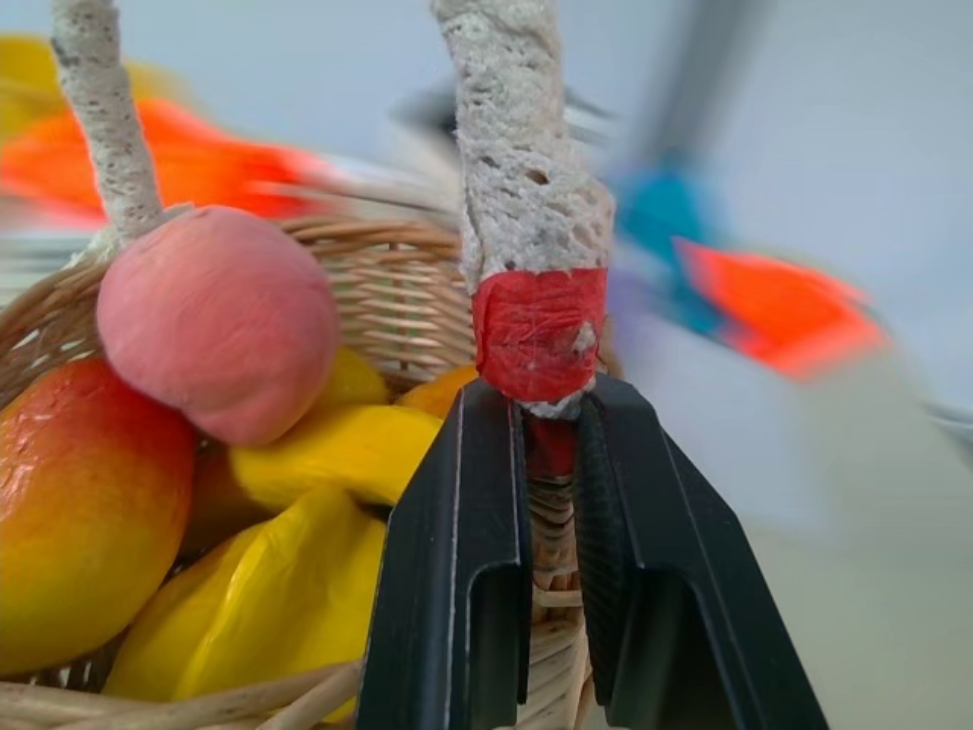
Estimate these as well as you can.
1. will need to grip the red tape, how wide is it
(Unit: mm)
16
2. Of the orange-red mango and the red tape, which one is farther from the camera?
orange-red mango
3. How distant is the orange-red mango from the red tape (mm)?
125
